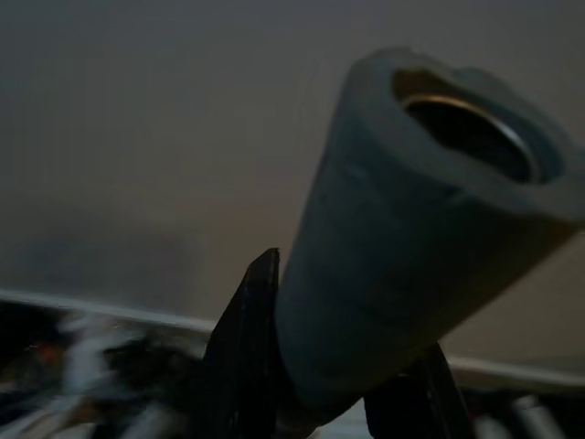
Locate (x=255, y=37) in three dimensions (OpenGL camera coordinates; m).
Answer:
(-0.030, 0.129, -0.266)

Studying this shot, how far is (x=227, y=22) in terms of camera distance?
26.1 cm

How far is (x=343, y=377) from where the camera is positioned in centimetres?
6.4

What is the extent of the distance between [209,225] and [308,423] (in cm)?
34.5

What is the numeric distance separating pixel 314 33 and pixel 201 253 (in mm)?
279

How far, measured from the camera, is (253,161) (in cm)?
34.0

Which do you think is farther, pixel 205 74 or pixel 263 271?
pixel 205 74

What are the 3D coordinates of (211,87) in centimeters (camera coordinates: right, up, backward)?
(-6.7, 10.4, -29.5)

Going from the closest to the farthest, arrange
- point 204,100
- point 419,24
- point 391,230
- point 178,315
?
point 391,230
point 419,24
point 204,100
point 178,315

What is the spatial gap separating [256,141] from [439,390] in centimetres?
28.5

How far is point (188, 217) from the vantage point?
0.401 meters

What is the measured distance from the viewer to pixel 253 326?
2.68 inches

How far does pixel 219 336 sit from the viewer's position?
69 millimetres

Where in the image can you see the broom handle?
(402, 248)

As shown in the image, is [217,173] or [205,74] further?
[217,173]

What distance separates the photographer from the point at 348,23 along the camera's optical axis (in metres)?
0.252

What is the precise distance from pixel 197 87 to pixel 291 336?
0.905ft

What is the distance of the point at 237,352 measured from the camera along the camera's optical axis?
0.064 metres
